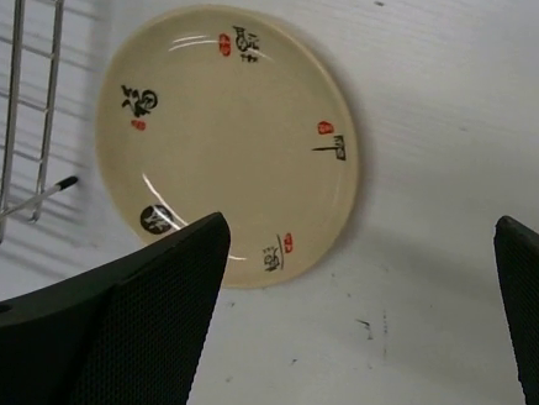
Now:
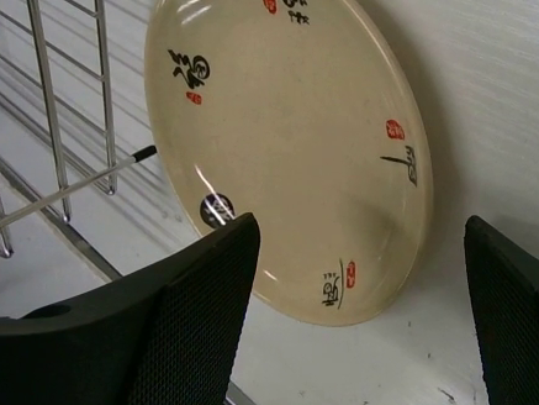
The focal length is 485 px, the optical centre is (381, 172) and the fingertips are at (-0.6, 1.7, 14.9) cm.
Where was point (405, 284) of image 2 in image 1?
[334, 241]
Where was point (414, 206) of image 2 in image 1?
[342, 178]
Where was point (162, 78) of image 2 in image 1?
[110, 109]
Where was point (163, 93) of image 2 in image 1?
[109, 121]
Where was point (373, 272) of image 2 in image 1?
[308, 237]
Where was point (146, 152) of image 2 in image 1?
[66, 182]
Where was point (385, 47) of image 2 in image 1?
[324, 70]
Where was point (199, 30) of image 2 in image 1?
[154, 69]
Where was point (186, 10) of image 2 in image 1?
[145, 54]
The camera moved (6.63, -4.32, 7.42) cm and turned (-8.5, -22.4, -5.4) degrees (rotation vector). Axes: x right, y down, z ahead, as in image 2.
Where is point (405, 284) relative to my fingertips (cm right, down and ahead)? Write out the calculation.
Same point in image 1: (334, 241)
Lens distortion: small
Corrected for the turn = (334, 241) rotated by (8.5, 22.4, 5.4) degrees = (524, 173)
Parallax in x = 524 − 405 = 119 px
Pixels from centre = 524 − 381 = 143 px
Depth = (focal length × move right − pixels from centre × move ahead) ÷ parallax = (485 × 6.63 − 143 × 7.42) ÷ 119 = (3215.55 − 1061.06) ÷ 119 = 2154.49 ÷ 119 = 18.1 cm
Right of the camera = (x − centre x) × depth ÷ focal length = (405 − 381) × 18.1 ÷ 485 = 0.9 cm
Down from the camera = (y − centre y) × depth ÷ focal length = (284 − 172) × 18.1 ÷ 485 = 4.2 cm
Offset = (right, down, depth) − fingertips = (0.9, 4.2, 18.1) − (-0.6, 1.7, 14.9) = (1.5, 2.5, 3.2) cm
Would the fingertips close on that exact spot? no
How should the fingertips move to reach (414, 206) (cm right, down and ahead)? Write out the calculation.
Same point in image 1: (342, 178)
Lens distortion: small
Corrected for the turn = (342, 178) rotated by (8.5, 22.4, 5.4) degrees = (541, 109)
Parallax in x = 541 − 414 = 127 px
Pixels from centre = 541 − 381 = 160 px
Depth = (focal length × move right − pixels from centre × move ahead) ÷ parallax = (485 × 6.63 − 160 × 7.42) ÷ 127 = (3215.55 − 1187.2) ÷ 127 = 2028.35 ÷ 127 = 16.0 cm
Right of the camera = (x − centre x) × depth ÷ focal length = (414 − 381) × 16.0 ÷ 485 = 1.1 cm
Down from the camera = (y − centre y) × depth ÷ focal length = (206 − 172) × 16.0 ÷ 485 = 1.1 cm
Offset = (right, down, depth) − fingertips = (1.1, 1.1, 16.0) − (-0.6, 1.7, 14.9) = (1.7, -0.6, 1.1) cm
Would the fingertips close on that exact spot? maybe
